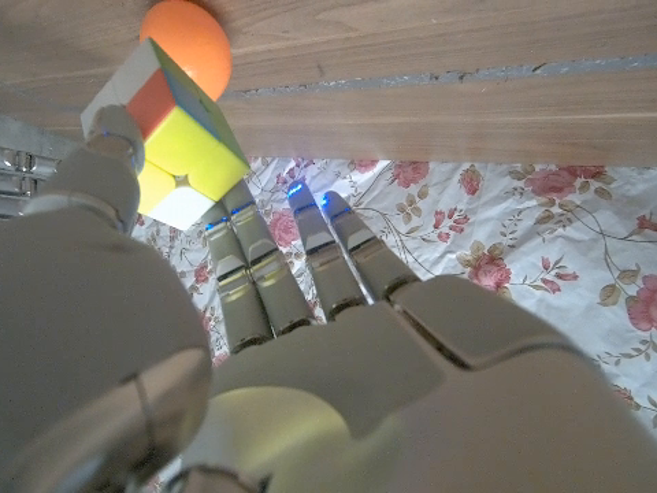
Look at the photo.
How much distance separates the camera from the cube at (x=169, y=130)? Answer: Somewhere near 0.109 metres.
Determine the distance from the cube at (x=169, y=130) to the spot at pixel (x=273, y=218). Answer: The distance is about 0.557 metres.
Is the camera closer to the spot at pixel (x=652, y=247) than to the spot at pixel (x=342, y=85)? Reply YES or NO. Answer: NO
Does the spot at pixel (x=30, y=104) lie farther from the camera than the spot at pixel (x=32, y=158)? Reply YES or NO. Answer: YES
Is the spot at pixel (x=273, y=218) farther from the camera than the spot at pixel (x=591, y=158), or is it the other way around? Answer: The spot at pixel (x=273, y=218) is more distant.
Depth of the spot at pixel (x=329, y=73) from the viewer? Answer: Looks like 0.329 metres.
